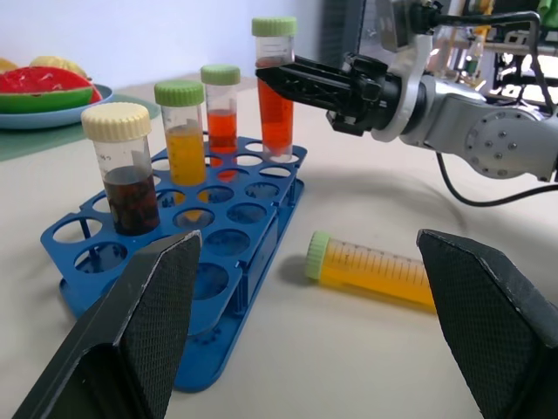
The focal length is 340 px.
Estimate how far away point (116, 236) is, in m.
0.220
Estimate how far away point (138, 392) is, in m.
0.062
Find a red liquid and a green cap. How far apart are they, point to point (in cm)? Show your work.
Red liquid: at (275, 109), depth ≈ 30.0 cm
Green cap: at (177, 93), depth ≈ 24.0 cm
Gap across the image ≈ 6.9 cm
Depth gap = 30.0 - 24.0 = 6.0 cm
Distance = sqrt(gap across the image^2 + depth gap^2) = sqrt(6.9^2 + 6.0^2) = 9.1 cm
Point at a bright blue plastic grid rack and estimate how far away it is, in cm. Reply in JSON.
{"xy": [242, 211], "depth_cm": 25.6}
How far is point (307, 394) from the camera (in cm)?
17.7
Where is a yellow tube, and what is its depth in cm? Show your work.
Pixel: (343, 266)
Opposite edges: (366, 296), (380, 250)
Span in pixels = sqrt((380 - 366)^2 + (296 - 250)^2) = 48 px
Physical span ≈ 3.4 cm
Depth = focal length * physical span / span in pixels = 340 * 3.4 / 48 = 24.1 cm
